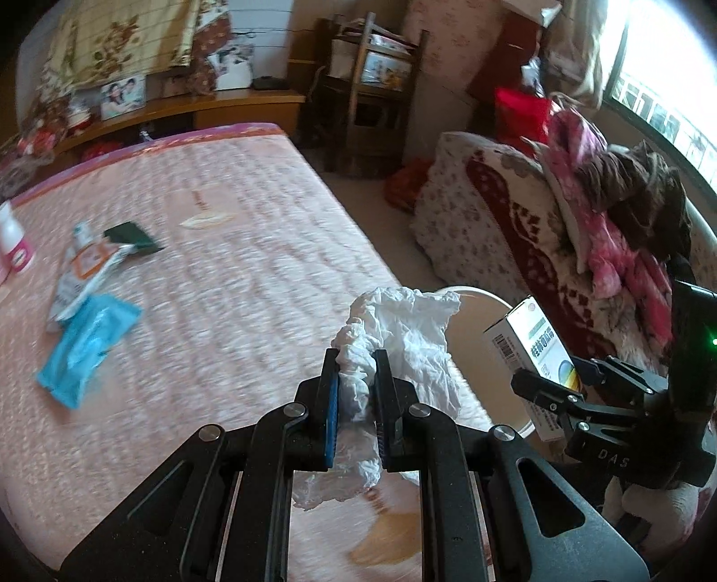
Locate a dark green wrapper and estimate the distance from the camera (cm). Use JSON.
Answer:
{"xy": [132, 237], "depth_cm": 22.7}

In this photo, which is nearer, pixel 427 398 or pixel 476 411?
pixel 427 398

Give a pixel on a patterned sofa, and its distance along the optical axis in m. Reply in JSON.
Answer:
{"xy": [515, 233], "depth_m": 0.607}

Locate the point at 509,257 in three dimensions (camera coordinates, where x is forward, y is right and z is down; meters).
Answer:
(0.639, 0.405, -0.093)

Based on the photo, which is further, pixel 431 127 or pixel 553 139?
pixel 431 127

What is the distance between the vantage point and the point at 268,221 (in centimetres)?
31.7

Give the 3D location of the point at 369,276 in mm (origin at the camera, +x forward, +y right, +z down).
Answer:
(291, 15, -18)

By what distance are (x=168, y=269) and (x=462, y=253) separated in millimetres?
800

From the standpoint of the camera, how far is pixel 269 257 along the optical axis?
279 millimetres

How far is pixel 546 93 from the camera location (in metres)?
0.813

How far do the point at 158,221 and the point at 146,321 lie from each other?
0.520 feet

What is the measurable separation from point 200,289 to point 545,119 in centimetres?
102.2

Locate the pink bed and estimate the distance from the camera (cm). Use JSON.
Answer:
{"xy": [215, 278], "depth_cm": 24.6}

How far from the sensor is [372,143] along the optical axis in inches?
48.86

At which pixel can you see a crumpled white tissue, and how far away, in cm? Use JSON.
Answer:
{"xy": [403, 331], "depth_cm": 14.0}

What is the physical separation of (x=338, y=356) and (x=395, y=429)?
0.146ft

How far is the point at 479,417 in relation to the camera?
208mm

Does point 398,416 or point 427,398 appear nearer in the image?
point 398,416

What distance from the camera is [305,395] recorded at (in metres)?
0.088

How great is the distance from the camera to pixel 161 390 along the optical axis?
0.164 m

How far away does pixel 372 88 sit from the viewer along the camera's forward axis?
3.546 ft

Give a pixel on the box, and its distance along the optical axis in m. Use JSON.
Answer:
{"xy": [533, 349], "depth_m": 0.149}

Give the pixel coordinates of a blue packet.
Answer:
[85, 344]
